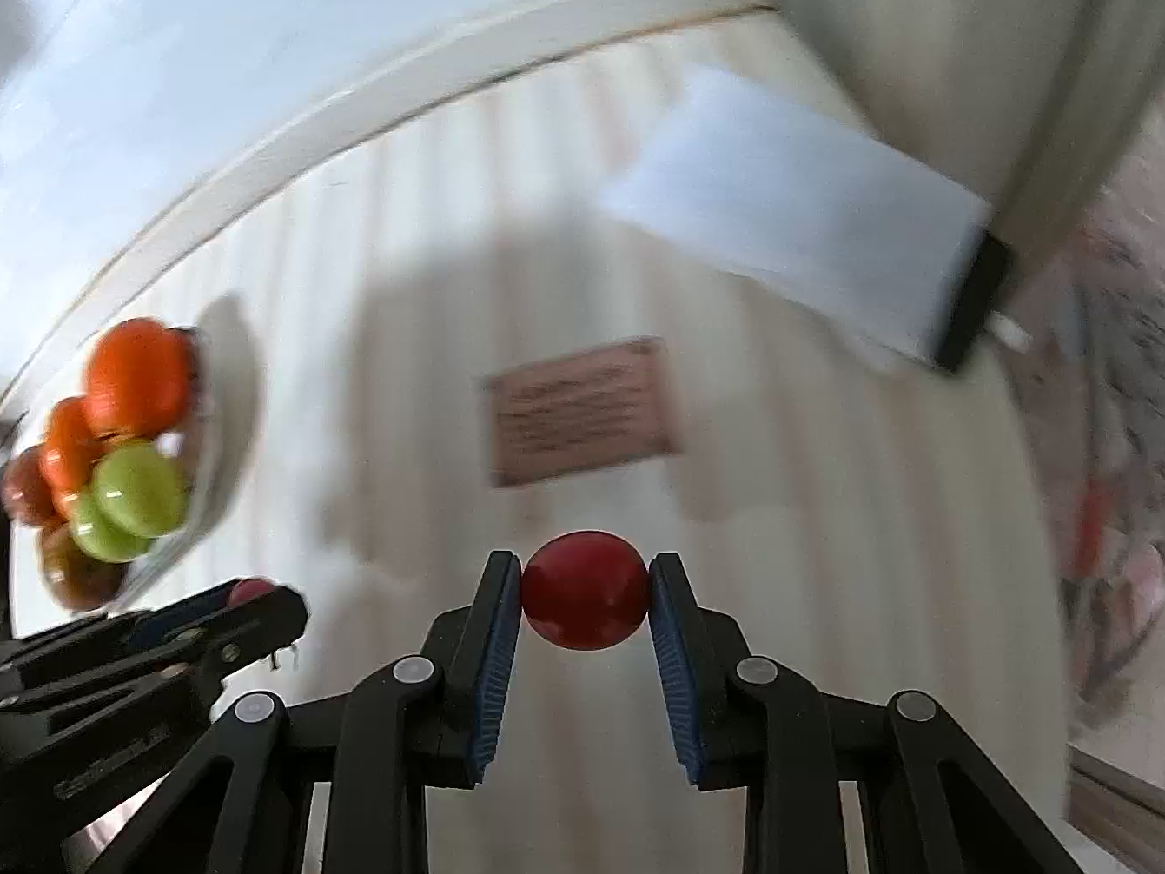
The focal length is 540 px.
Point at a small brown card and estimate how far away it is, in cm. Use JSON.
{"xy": [593, 407], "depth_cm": 20.7}
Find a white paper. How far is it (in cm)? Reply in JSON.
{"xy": [791, 200], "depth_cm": 19.2}
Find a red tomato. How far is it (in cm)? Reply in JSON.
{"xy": [584, 592], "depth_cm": 10.7}
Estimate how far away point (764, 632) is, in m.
0.169
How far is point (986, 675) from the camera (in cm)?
13.9
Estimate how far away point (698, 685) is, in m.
0.073
